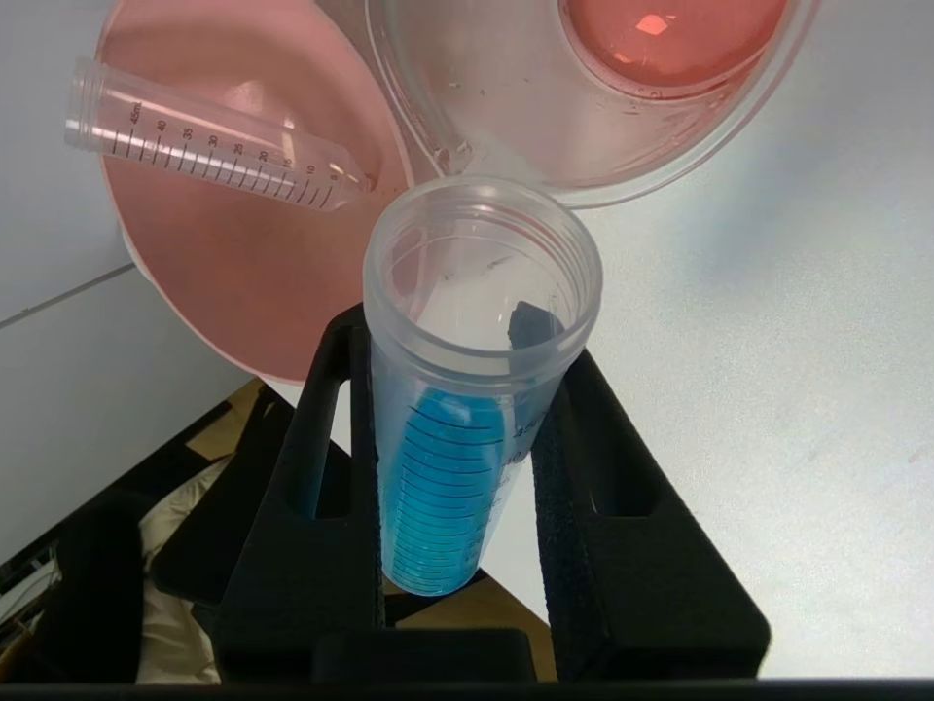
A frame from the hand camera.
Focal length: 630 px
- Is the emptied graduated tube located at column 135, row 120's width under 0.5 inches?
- No.
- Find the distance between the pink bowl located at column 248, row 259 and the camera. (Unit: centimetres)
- 28.8 centimetres.
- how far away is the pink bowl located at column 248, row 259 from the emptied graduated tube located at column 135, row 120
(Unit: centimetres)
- 8.5 centimetres.
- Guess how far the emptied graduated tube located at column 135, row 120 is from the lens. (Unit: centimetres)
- 21.6 centimetres.
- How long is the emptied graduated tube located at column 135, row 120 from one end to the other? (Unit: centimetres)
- 11.0 centimetres.
